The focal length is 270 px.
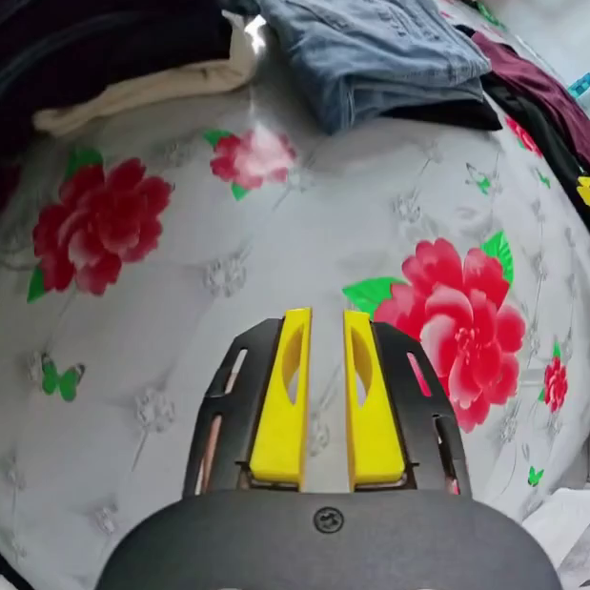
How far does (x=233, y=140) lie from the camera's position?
11.65 inches

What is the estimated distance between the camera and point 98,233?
24.6 centimetres

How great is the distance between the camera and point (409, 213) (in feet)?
1.01

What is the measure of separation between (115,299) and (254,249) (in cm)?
14.8

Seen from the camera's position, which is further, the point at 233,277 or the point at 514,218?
the point at 514,218

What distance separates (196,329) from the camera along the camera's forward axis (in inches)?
9.47

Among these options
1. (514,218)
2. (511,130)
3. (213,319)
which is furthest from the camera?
(511,130)

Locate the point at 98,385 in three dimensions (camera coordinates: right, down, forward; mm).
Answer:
(-191, 81, 213)

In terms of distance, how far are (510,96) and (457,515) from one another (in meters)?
0.91

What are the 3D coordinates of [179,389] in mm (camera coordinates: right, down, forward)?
(-107, 83, 225)

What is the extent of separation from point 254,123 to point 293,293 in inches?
8.97

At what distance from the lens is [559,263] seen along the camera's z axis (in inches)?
13.93

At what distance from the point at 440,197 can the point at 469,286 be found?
13.1cm

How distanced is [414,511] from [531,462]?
440 millimetres

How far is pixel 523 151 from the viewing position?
43.2 centimetres

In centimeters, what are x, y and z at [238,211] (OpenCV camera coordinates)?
(-6.0, -8.7, 27.5)

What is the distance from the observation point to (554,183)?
0.43m

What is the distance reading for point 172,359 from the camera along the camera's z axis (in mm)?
231

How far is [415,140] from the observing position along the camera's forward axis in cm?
34.8

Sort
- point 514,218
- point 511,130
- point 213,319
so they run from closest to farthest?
1. point 213,319
2. point 514,218
3. point 511,130

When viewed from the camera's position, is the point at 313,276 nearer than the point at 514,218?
Yes

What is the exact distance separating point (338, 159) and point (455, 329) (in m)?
0.25

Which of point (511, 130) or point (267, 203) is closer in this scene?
point (267, 203)
